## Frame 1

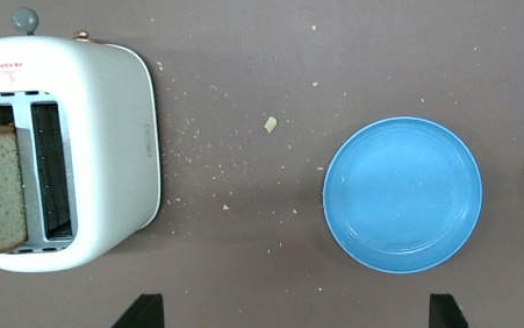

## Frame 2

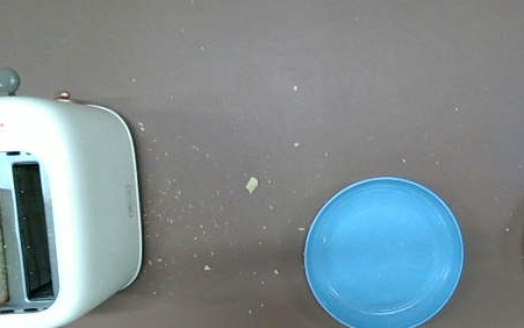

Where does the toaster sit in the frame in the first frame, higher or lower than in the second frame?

Higher

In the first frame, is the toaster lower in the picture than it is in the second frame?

No

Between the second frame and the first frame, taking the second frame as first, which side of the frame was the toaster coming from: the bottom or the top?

The bottom

